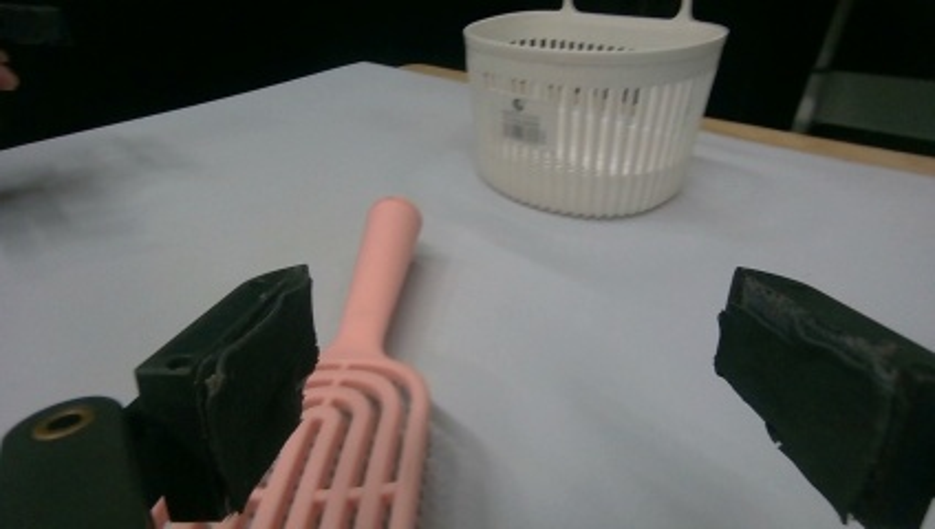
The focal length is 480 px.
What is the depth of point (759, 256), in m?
0.261
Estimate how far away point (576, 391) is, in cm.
19.3
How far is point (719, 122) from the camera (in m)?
0.471
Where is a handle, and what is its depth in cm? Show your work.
Position in the image: (393, 219)
Edge pixels: (354, 272), (401, 285)
Apparent size = sqrt((401 - 354)^2 + (285 - 272)^2) = 49 px
Real size: about 2.3 cm
Distance = focal length * real size / apparent size = 480 * 2.3 / 49 = 22.5 cm
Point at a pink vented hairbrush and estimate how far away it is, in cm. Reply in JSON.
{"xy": [342, 481], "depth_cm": 13.1}
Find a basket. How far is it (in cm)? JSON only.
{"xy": [592, 82], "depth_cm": 24.8}
